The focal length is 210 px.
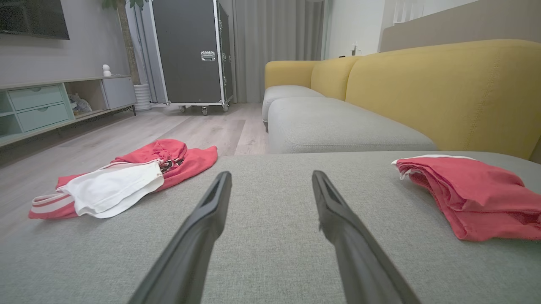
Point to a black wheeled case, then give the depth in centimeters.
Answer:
(192,51), 235.5 centimeters

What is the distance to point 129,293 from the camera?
188 millimetres

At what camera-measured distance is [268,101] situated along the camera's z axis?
72.21 inches

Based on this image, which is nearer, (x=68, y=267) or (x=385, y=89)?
(x=68, y=267)

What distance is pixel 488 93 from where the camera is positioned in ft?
2.01

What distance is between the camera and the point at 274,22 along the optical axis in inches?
127.58

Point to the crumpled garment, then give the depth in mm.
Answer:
[126, 185], 315 mm

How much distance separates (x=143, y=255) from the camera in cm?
22.4

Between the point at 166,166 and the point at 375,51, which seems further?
the point at 375,51

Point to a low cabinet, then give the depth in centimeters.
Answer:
(42, 106), 147.9 centimeters

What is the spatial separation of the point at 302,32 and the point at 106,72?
2.85 meters

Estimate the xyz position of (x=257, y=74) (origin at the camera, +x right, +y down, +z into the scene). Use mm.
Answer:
(-234, -1494, 3525)

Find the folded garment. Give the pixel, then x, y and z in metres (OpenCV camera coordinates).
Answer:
[477,197], at (0.241, 0.043, 0.231)

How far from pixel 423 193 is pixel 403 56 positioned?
99.4 centimetres

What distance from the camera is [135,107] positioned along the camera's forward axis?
2.86 metres

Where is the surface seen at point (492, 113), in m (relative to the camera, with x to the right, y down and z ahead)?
(0.707, -0.153, 0.625)

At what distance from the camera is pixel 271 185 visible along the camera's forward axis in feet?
1.13

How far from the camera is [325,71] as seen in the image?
7.014ft

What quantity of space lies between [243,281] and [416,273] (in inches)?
6.86

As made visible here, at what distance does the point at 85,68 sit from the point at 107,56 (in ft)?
1.40

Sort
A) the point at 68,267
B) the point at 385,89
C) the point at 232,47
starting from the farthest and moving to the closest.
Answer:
the point at 232,47, the point at 385,89, the point at 68,267
